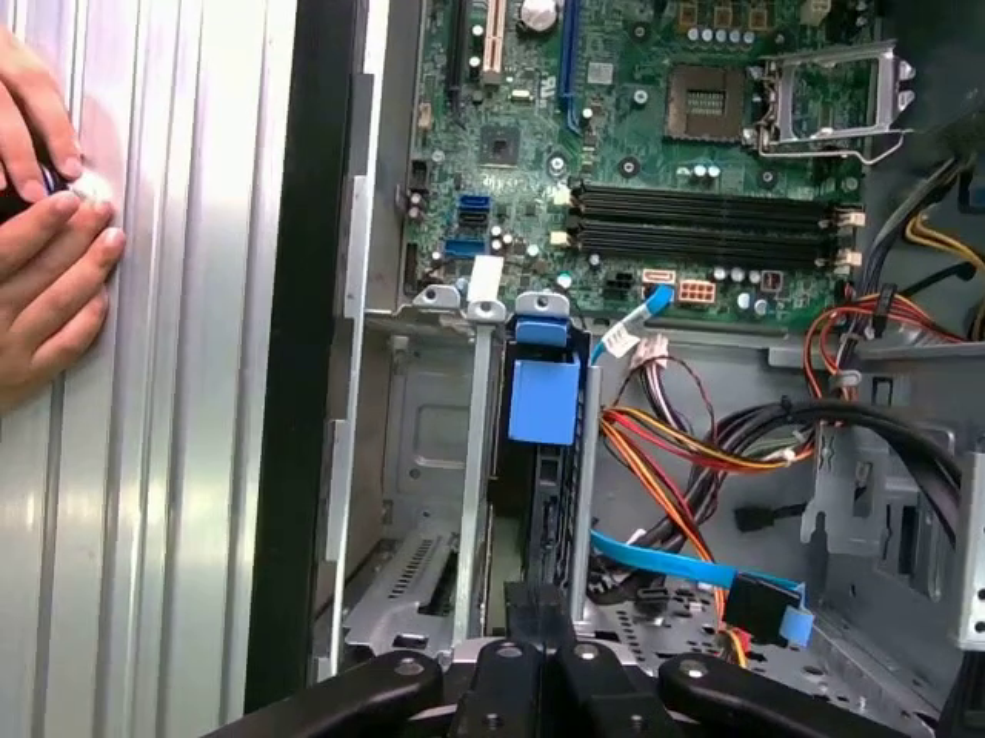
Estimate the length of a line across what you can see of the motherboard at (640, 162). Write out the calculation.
Physical size ≈ 24.5 cm
Endpoints: (412, 158), (864, 167)
Size in pixels = √((864 − 412)² + (167 − 158)²) = 452 px
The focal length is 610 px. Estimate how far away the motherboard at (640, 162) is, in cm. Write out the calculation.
Depth = focal length × physical size ÷ size in pixels = 610 × 24.5 ÷ 452 = 33.1 cm
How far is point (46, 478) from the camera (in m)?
0.37
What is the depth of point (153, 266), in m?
0.37
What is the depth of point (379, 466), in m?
0.34
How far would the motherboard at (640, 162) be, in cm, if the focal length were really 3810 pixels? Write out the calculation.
Depth = focal length × physical size ÷ size in pixels = 3810 × 24.5 ÷ 452 = 206.5 cm
